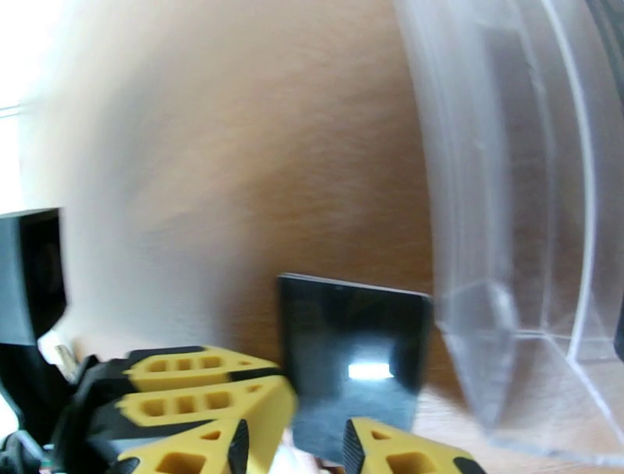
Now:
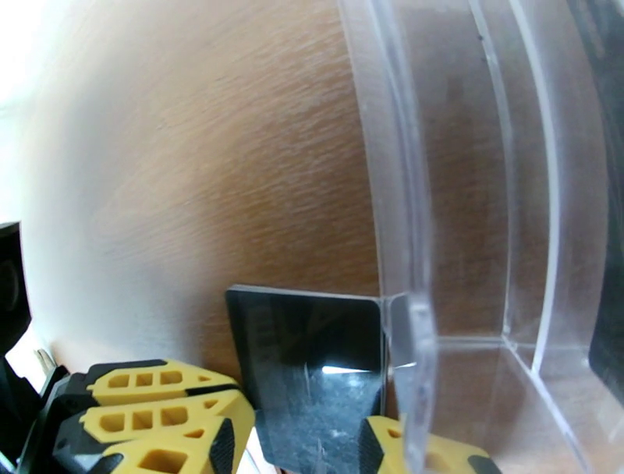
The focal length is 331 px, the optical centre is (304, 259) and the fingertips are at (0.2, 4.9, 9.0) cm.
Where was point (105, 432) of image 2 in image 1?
[148, 416]
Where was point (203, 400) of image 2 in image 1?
[245, 385]
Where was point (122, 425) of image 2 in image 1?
[165, 410]
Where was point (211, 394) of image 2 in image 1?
[254, 380]
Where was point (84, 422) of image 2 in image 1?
[121, 407]
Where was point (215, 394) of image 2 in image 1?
[258, 379]
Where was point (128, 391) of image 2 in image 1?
[170, 375]
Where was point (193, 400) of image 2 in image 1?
[235, 385]
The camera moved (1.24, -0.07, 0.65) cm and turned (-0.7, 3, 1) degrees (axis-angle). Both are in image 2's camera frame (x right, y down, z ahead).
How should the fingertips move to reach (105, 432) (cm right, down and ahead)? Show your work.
Same point in image 1: (148, 416)
Lens distortion: too large to triangulate
Estimated depth ≈ 7.5 cm
Right of the camera ≈ -6.2 cm
Down from the camera ≈ 5.3 cm
From the fingertips = (right, down, depth) - fingertips = (-6.2, 5.3, 7.5) - (0.2, 4.9, 9.0) = (-6.4, 0.4, -1.5) cm
If I closed now, would that point be between the fingertips? no
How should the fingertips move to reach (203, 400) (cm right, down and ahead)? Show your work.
Same point in image 1: (245, 385)
Lens distortion: too large to triangulate
Estimated depth ≈ 10.0 cm
Right of the camera ≈ -3.4 cm
Down from the camera ≈ 4.8 cm
From the fingertips = (right, down, depth) - fingertips = (-3.4, 4.8, 10.0) - (0.2, 4.9, 9.0) = (-3.6, -0.1, 1.0) cm
If I closed now, would that point be between the fingertips? maybe
